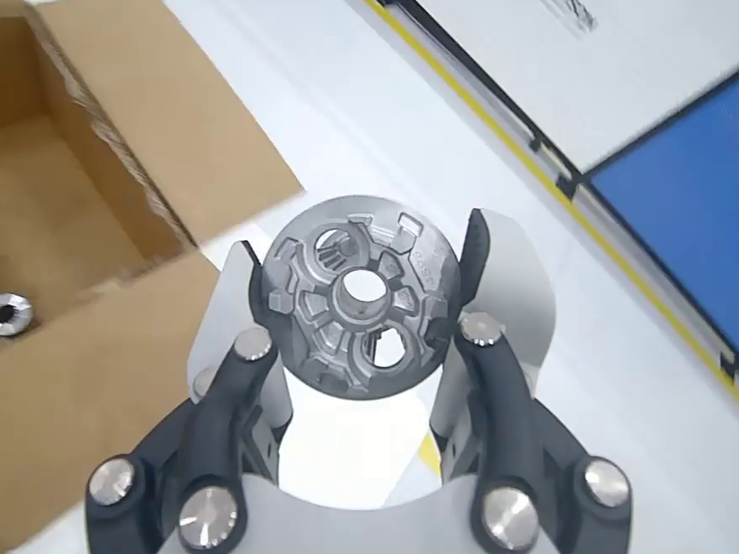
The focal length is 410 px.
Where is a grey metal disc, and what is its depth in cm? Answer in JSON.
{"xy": [351, 344], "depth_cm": 11.1}
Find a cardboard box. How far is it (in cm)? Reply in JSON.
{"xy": [59, 154], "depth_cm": 46.6}
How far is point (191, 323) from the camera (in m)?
0.303
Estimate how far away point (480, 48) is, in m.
2.161
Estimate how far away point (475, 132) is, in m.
2.045
